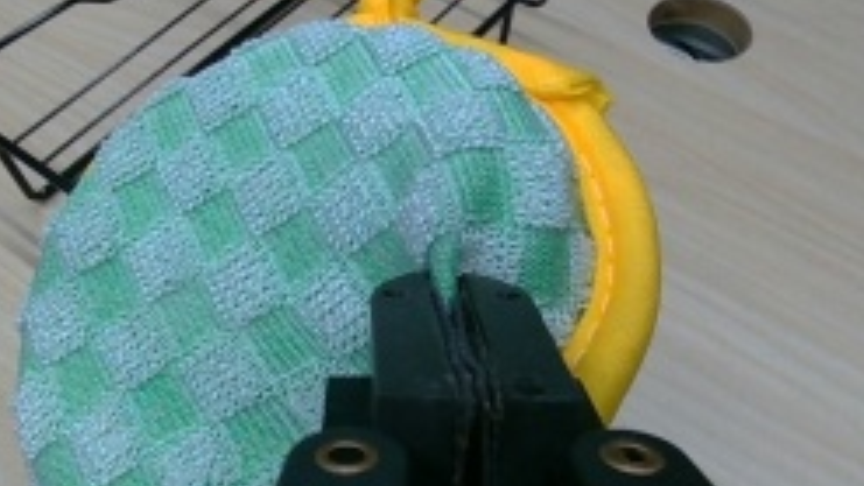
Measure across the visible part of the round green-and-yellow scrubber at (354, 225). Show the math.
Physical span ~ 12.4 cm
Endpoints: (21, 349), (608, 132)
Apparent span = sqrt((608 - 21)**2 + (349 - 132)**2) = 626 px
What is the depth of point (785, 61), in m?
0.358
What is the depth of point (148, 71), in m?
0.362
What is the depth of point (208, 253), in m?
0.133
